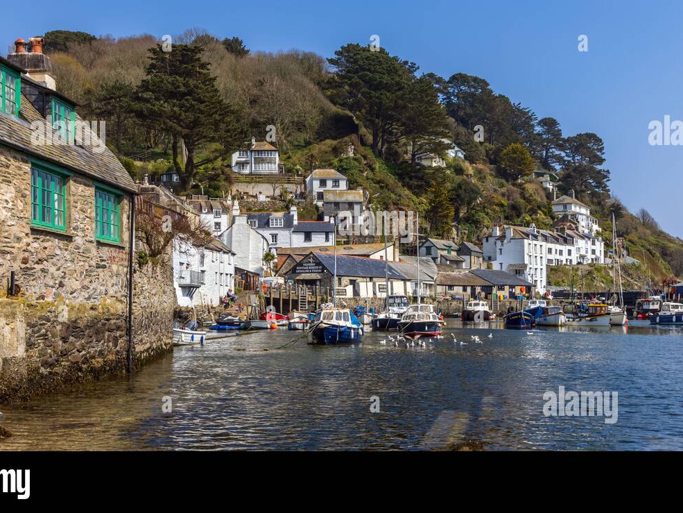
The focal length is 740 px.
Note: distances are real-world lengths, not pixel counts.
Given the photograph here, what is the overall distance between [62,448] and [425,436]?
24.8ft

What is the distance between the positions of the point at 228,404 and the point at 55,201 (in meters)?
7.16

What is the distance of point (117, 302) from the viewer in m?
23.2

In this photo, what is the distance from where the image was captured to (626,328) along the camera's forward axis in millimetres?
69746

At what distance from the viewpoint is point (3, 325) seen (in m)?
16.5

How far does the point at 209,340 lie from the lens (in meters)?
46.8

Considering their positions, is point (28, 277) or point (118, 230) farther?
point (118, 230)

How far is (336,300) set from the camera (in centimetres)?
7635

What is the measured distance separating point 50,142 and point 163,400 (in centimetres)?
757

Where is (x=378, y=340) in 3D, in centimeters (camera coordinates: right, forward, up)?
(259, 5097, -578)

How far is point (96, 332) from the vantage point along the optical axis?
71.1ft

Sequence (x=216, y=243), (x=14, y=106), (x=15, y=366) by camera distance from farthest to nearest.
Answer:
(x=216, y=243) > (x=14, y=106) > (x=15, y=366)

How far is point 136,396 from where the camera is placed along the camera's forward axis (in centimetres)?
2082

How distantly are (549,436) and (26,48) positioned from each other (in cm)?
2258

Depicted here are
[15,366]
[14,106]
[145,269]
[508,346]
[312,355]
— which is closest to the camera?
[15,366]

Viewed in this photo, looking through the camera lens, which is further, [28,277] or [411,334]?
[411,334]

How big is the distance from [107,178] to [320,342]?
2545 centimetres

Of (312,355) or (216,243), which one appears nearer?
(312,355)

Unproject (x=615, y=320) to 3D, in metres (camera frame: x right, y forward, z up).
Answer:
(27.26, 72.62, -6.35)

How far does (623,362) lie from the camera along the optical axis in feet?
117

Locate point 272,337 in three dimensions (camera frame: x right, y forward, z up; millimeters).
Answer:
(-4722, 50931, -5544)

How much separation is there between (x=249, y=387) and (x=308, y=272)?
5414 cm

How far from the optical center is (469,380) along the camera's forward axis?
91.7 ft
